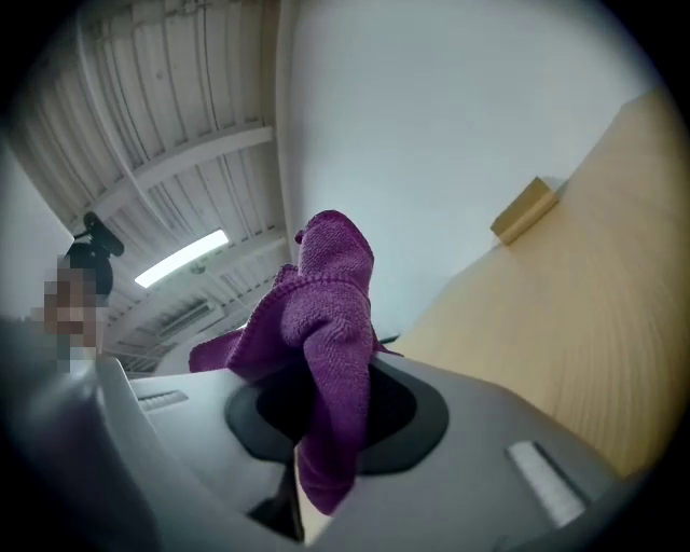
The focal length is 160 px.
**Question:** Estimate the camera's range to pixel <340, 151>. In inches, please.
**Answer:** ~37.0 inches.

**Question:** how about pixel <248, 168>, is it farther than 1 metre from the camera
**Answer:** Yep.

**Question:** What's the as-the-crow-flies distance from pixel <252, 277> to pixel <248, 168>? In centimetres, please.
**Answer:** ~242.3 centimetres.

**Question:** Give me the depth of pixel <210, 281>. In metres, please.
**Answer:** ~2.486 metres.

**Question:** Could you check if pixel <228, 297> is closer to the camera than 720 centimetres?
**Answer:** Yep.

